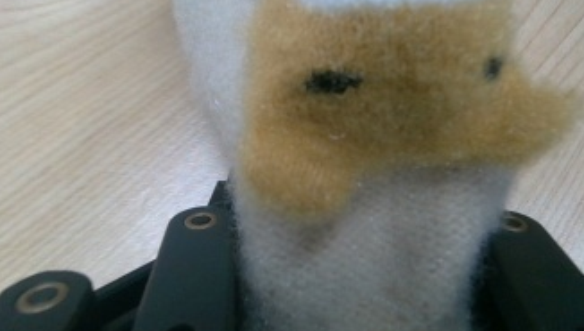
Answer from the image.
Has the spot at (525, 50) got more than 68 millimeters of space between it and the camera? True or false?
True

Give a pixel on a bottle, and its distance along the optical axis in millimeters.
No bottle in this image

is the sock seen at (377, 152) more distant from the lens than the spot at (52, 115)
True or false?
False

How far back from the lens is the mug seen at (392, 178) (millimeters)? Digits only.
Not in frame

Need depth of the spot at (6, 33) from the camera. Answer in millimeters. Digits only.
142

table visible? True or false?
True

